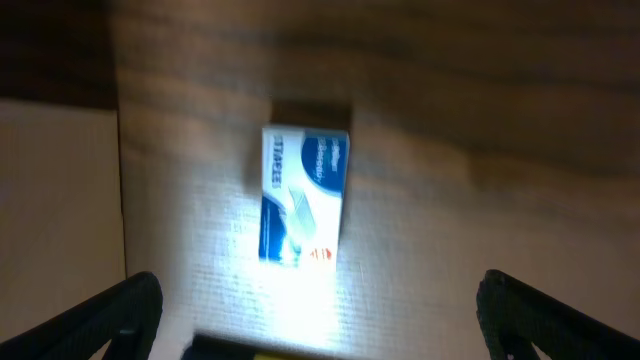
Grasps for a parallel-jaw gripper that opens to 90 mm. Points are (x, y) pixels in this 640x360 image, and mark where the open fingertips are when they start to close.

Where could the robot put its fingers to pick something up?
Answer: [[241, 189], [371, 202]]

